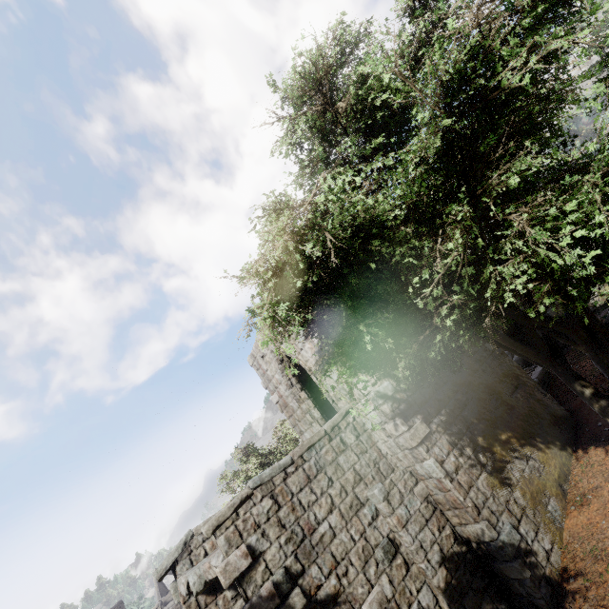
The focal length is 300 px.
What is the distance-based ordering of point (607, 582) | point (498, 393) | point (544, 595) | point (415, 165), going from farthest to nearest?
point (498, 393) > point (544, 595) > point (607, 582) > point (415, 165)

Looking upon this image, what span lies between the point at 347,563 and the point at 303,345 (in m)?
5.74

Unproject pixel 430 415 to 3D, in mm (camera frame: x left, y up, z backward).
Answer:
(-3526, -3100, -8516)

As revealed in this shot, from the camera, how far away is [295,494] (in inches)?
293

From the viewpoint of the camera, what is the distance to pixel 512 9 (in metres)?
3.17

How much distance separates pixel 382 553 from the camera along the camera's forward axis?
7168 mm

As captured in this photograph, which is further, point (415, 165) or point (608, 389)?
point (608, 389)

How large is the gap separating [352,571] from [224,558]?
9.46 ft

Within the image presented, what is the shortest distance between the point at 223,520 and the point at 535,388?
10.7 m

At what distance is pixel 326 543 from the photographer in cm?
702

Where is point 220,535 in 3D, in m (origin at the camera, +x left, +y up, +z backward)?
(1.80, -4.94, -6.52)

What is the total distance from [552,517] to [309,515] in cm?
626

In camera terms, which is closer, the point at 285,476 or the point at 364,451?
the point at 285,476

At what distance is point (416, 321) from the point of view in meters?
6.38

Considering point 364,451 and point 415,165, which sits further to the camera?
point 364,451

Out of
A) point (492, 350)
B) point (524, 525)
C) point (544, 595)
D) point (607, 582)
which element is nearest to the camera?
point (607, 582)

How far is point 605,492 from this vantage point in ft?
24.9

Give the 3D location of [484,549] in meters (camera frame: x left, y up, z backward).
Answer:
(-4.32, -5.87, -7.29)

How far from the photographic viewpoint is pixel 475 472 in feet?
25.9

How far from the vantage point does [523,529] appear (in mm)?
7367

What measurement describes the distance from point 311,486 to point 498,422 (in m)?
5.91

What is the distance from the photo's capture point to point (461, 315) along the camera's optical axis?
514cm

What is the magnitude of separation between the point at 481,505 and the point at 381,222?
24.2ft
